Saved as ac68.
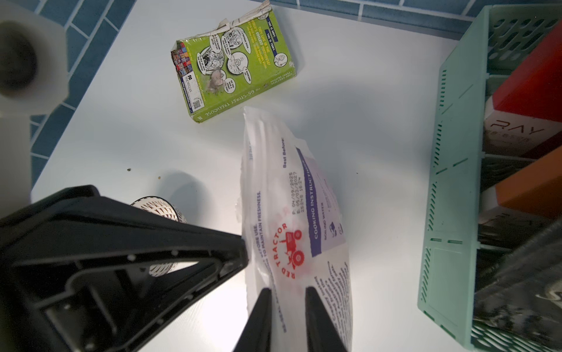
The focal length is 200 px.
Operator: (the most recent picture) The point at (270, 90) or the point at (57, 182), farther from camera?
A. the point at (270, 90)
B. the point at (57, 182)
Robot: B.
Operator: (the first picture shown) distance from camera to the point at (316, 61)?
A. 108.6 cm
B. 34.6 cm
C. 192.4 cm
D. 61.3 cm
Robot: B.
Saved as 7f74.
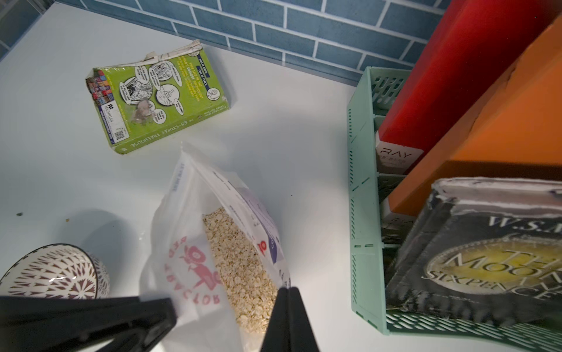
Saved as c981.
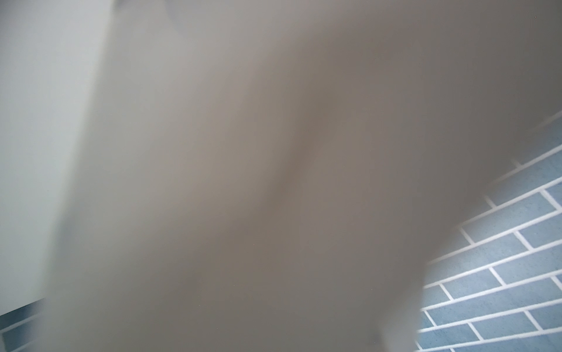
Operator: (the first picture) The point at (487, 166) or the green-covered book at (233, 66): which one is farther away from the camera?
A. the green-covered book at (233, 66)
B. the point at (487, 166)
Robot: A.
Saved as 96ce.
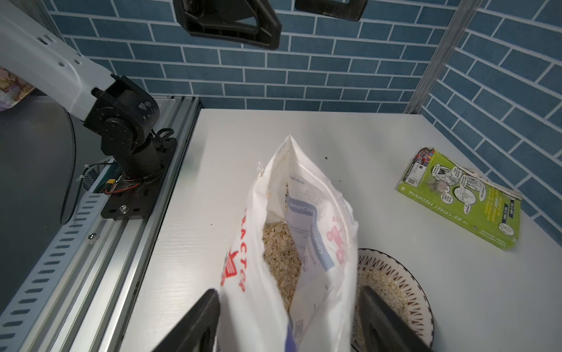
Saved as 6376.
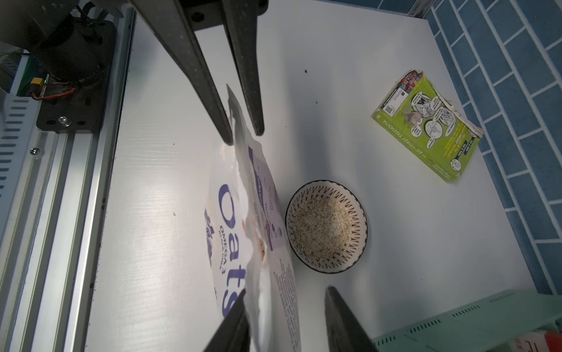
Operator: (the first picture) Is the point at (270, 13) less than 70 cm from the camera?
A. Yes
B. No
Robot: A.
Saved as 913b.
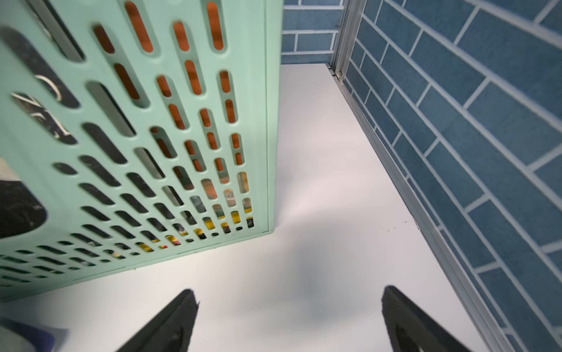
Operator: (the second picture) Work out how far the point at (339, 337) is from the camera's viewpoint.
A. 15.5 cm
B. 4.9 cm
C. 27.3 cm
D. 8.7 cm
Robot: C.
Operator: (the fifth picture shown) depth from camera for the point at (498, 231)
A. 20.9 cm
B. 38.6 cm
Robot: B.
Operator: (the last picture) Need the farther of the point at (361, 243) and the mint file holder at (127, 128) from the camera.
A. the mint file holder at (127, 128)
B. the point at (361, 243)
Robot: B.
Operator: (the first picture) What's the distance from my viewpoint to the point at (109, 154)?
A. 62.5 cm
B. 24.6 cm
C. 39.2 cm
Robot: C.
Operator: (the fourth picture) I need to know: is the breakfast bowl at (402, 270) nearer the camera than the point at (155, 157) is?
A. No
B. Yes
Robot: B.
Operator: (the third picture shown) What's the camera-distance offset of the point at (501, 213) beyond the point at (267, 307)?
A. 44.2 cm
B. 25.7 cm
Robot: B.
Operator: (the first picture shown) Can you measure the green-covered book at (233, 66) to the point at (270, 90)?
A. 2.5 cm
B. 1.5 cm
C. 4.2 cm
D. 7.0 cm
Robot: D.
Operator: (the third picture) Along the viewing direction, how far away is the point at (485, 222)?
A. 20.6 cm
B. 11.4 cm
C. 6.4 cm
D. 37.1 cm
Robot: D.
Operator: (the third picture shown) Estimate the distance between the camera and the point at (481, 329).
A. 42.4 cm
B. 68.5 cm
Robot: A.
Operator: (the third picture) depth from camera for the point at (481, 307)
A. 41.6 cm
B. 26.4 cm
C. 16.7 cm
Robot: A.
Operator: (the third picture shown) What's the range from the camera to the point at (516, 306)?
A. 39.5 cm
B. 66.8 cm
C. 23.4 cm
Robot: A.
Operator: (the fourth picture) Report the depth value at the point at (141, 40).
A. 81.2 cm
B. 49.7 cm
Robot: B.
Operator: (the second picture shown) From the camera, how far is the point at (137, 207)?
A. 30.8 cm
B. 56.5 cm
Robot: A.
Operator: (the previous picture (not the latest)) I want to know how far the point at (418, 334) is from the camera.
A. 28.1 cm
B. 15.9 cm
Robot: A.
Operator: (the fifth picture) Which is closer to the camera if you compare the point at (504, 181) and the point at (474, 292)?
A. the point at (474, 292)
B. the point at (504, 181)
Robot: A.
